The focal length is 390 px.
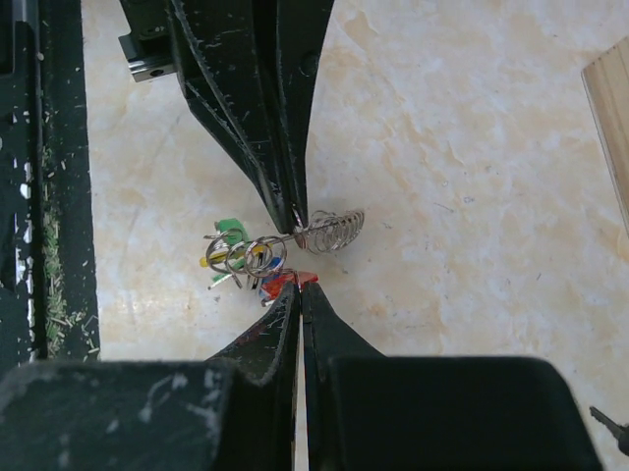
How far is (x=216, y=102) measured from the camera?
0.16 meters

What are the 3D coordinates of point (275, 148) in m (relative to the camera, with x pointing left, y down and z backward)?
(0.015, -0.035, -0.149)

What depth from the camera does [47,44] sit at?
0.33 metres

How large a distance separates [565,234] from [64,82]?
462 mm

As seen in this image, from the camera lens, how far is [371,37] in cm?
36.0

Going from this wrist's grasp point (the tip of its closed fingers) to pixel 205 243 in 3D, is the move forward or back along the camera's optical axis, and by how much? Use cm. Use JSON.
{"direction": "forward", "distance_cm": 15.0}

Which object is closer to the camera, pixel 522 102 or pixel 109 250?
pixel 109 250

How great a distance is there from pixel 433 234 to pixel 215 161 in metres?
0.19

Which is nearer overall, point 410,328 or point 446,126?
point 410,328

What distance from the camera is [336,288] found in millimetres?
307

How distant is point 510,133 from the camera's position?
14.24 inches

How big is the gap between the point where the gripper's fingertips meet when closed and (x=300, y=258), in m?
0.16

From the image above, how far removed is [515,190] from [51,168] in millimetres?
399

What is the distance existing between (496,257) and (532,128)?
0.14 meters

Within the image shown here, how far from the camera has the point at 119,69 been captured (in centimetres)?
31.8

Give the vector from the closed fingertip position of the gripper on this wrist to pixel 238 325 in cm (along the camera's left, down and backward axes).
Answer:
(5.4, 4.5, -14.1)

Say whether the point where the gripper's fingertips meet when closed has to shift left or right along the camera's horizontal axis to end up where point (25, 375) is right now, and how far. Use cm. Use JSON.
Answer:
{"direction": "left", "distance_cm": 2.2}

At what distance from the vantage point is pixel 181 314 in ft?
0.94

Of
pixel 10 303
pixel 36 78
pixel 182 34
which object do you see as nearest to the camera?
pixel 182 34

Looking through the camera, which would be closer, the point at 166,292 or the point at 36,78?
the point at 166,292

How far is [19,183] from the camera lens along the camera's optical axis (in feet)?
0.94

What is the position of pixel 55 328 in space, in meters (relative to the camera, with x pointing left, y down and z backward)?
(0.193, 0.067, -0.284)

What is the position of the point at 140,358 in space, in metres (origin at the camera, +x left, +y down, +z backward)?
(0.125, 0.086, -0.275)

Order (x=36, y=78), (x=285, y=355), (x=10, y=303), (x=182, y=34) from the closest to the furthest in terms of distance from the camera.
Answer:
(x=285, y=355)
(x=182, y=34)
(x=10, y=303)
(x=36, y=78)

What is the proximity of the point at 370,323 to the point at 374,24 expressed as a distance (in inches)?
10.97

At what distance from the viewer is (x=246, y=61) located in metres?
0.12

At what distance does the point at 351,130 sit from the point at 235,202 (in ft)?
0.39
